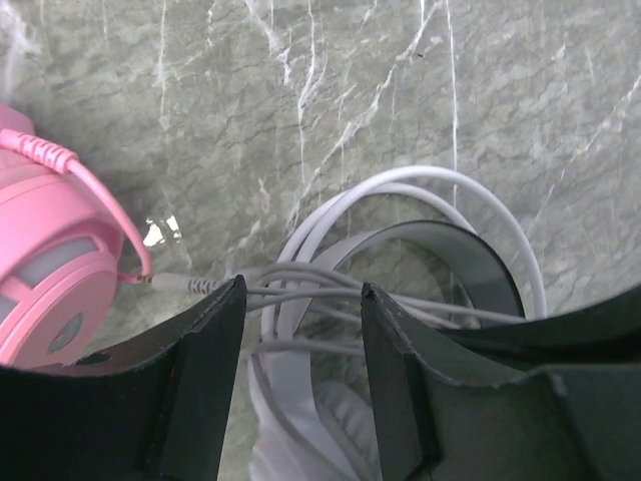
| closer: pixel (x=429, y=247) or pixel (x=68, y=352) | Pixel (x=68, y=352). |
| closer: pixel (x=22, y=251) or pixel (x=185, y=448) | Pixel (x=185, y=448). |
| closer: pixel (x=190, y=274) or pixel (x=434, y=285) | Pixel (x=190, y=274). |
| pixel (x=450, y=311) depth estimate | 24 cm. |
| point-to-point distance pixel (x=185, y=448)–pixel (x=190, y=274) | 14 cm. |
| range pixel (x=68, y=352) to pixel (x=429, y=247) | 20 cm. |
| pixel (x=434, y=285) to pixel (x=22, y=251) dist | 22 cm. |
